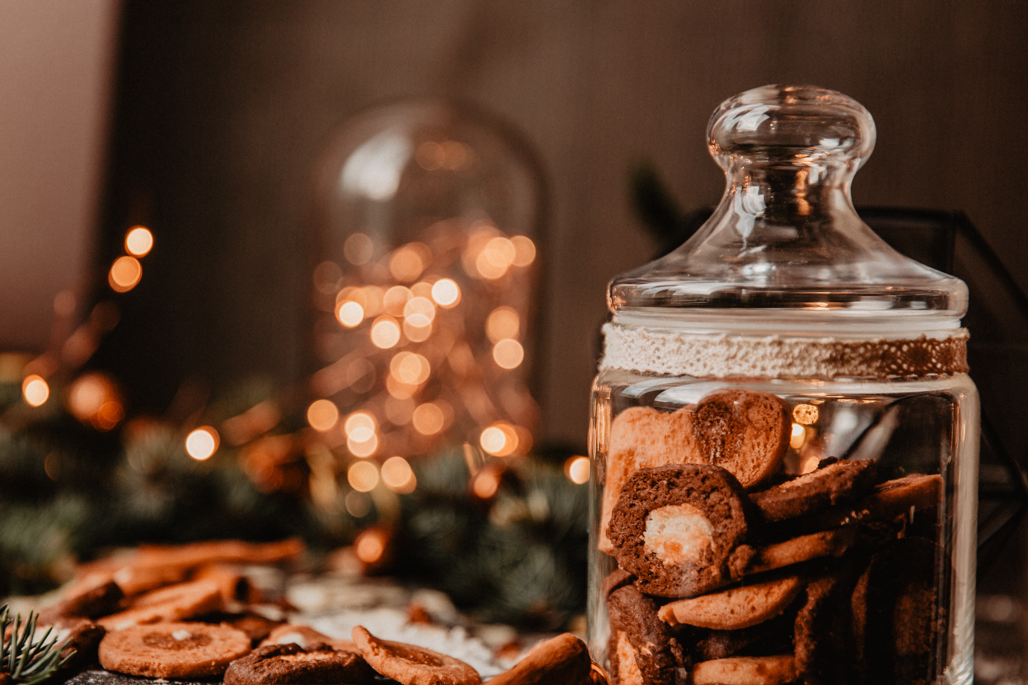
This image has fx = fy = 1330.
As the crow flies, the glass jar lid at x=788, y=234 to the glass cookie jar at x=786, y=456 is seven centimetres.
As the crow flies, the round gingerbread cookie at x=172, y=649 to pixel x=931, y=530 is twenty-four centimetres.
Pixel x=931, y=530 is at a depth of thirty-nine centimetres.
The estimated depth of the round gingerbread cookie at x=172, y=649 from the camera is forty-five centimetres.
